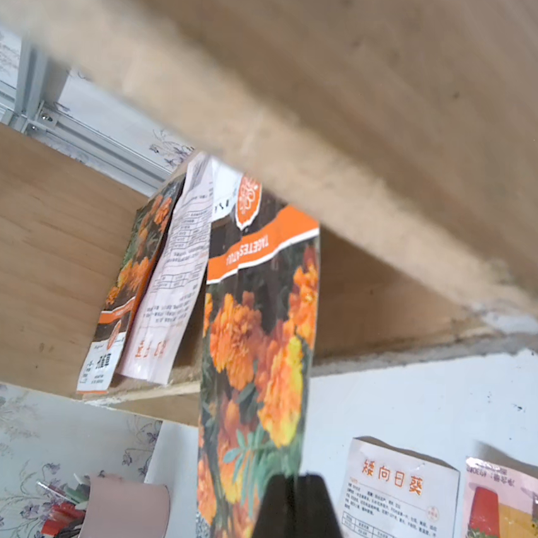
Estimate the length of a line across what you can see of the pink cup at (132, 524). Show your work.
True span ~ 11.1 cm
Edge pixels: (86, 516), (165, 530)
Apparent span = sqrt((165 - 86)**2 + (530 - 516)**2) = 80 px
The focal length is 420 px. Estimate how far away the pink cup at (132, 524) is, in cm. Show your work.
Depth = focal length * true span / apparent span = 420 * 11.1 / 80 = 58.3 cm
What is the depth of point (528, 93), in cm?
10.4
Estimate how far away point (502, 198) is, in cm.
7.8
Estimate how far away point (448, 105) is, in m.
0.075
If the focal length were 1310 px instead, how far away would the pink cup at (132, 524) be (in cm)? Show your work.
Depth = focal length * true span / apparent span = 1310 * 11.1 / 80 = 181.8 cm
